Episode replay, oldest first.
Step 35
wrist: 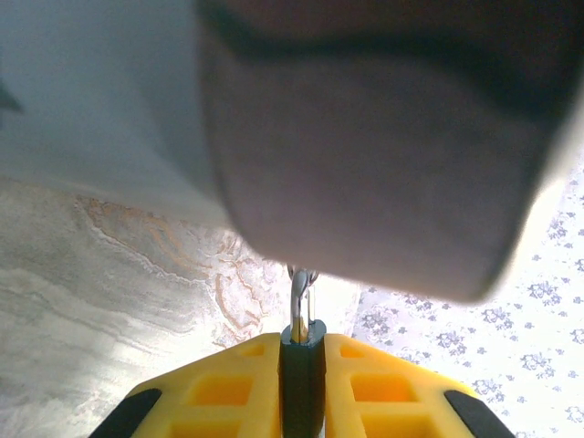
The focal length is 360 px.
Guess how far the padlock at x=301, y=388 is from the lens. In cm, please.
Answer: 7.7 centimetres
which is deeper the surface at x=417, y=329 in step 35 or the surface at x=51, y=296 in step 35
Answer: The surface at x=417, y=329 in step 35
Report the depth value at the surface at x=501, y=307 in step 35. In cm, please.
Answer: 57.3 centimetres
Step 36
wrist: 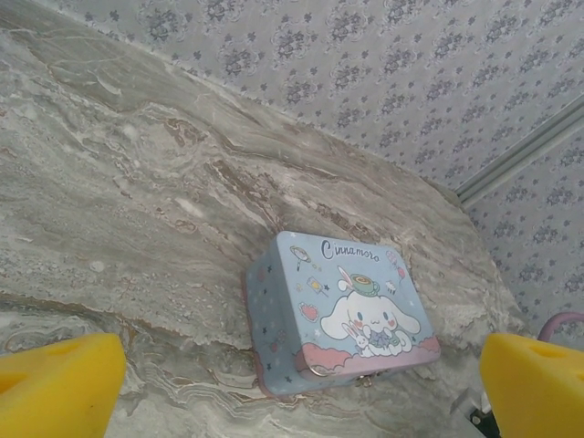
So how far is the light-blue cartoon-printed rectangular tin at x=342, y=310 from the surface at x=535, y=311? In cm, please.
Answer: 59.3 centimetres
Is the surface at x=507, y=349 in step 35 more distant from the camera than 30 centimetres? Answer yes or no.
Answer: Yes
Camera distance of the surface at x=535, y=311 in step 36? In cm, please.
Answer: 70.4 centimetres
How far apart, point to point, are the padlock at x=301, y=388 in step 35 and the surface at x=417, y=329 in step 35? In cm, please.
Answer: 57.1 centimetres
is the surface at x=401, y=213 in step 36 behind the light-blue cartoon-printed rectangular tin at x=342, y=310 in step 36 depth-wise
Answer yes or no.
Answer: Yes
